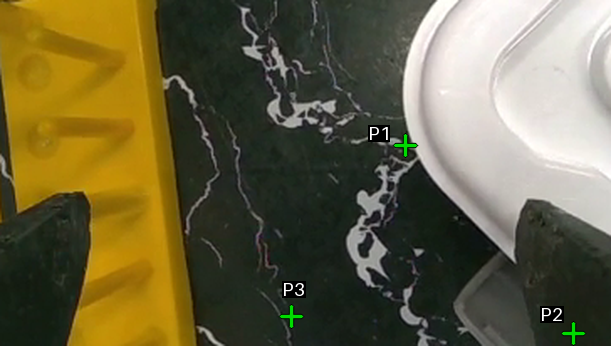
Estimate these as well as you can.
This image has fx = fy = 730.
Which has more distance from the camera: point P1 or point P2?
Point P1
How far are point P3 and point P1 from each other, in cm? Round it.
9 cm
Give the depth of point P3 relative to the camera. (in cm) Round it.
33 cm
